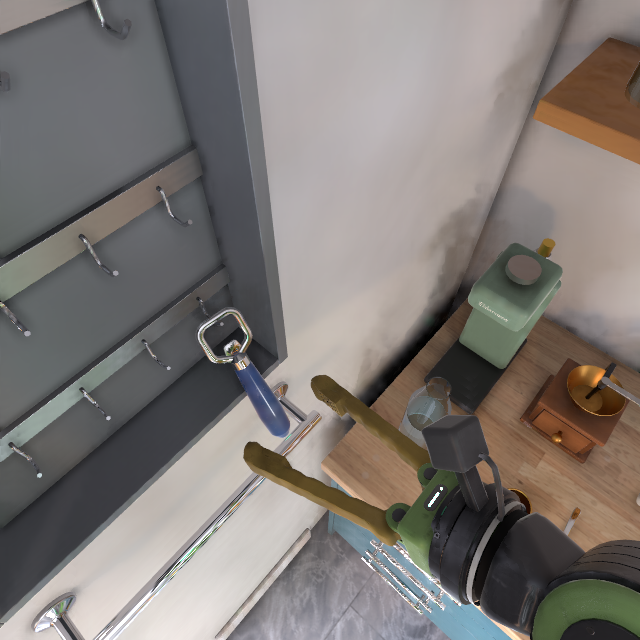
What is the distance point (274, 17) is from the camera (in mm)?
304

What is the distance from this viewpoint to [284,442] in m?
0.631

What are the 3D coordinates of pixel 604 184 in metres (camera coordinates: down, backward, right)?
(-0.241, -0.842, 0.506)

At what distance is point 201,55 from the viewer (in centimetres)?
22.7

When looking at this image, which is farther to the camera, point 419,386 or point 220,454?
point 419,386

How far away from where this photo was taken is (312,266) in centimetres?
54.3

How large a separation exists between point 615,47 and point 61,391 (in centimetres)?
82.8

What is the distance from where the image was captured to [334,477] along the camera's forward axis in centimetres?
93.8

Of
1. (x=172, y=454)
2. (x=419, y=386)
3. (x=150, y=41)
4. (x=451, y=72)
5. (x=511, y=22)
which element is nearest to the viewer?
(x=150, y=41)

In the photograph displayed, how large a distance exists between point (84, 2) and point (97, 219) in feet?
0.337

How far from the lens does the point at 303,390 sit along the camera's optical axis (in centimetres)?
76.7

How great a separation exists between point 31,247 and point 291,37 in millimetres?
218

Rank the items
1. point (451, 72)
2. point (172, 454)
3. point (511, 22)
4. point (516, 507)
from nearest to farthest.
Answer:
point (516, 507) < point (172, 454) < point (451, 72) < point (511, 22)

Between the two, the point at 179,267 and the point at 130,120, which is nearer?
the point at 130,120

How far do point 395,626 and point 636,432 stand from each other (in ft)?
3.428

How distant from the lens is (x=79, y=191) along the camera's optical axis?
0.821 feet

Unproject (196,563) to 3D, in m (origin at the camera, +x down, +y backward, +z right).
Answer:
(0.440, -0.855, -0.223)

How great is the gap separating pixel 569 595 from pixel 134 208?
11.75 inches

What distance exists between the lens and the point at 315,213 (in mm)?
481

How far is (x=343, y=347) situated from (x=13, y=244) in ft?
1.968

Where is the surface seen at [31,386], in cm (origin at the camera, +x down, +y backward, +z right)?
(4.2, -30.1, -18.3)

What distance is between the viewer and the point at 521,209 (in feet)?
3.252
